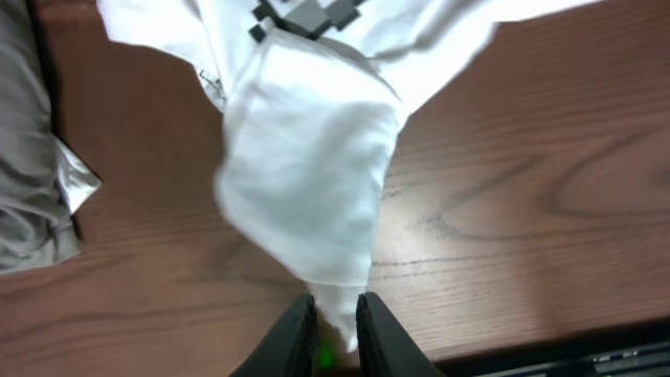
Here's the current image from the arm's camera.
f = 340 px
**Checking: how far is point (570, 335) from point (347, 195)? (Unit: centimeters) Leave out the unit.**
29.0

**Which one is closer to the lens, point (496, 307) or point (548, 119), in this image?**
point (548, 119)

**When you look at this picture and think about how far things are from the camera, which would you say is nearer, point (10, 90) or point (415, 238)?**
point (10, 90)

